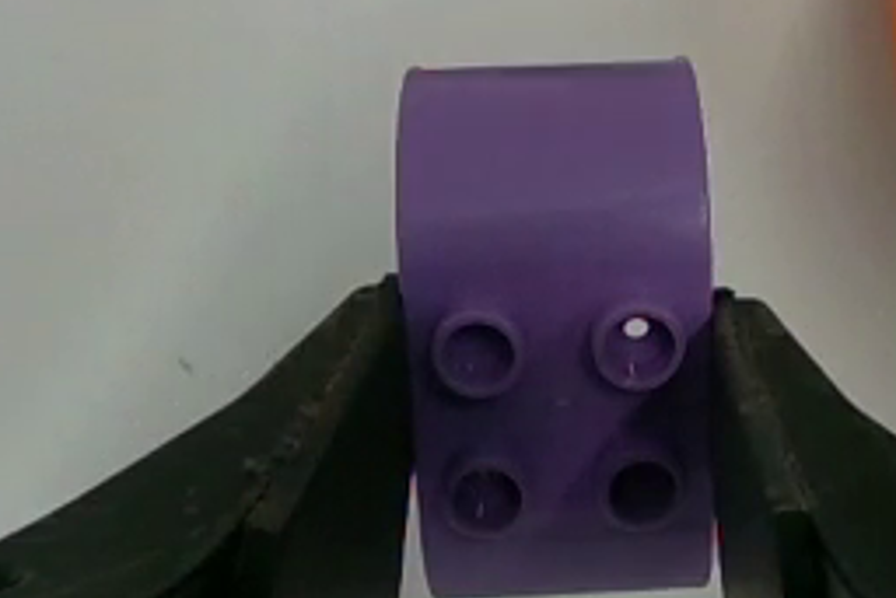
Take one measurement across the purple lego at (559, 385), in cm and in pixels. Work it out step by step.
Real span ≈ 5.9 cm
Opposite edges: (546, 69), (569, 593)
Apparent span = √((569 − 546)² + (593 − 69)²) = 525 px
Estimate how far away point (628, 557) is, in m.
0.153
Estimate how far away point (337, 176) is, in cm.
32.4
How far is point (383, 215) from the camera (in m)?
0.326
